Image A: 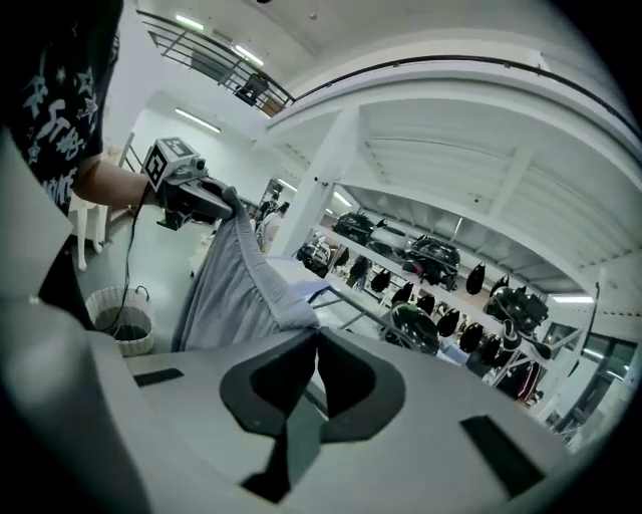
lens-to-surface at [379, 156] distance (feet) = 6.9
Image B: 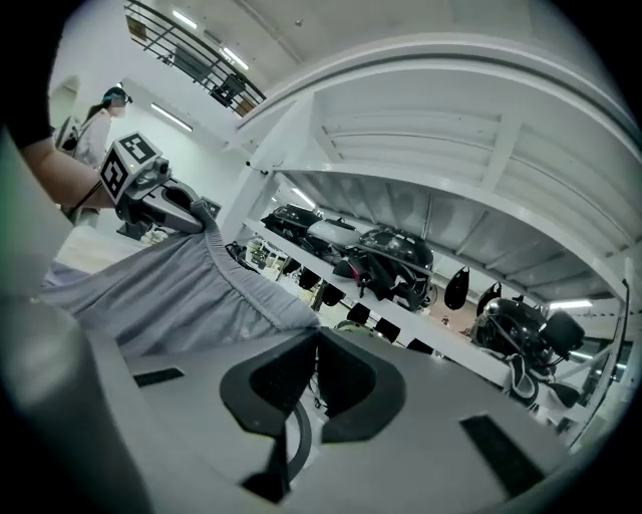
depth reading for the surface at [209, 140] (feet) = 9.3
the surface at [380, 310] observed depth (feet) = 1.3
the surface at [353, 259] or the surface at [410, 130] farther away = surface at [410, 130]
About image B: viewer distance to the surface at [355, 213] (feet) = 3.8
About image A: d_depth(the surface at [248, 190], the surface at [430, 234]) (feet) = 9.4
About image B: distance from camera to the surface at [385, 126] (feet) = 4.1
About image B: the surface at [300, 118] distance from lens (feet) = 3.2
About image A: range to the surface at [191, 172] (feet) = 0.7
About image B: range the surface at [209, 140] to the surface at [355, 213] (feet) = 14.6
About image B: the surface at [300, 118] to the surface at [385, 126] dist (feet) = 3.0
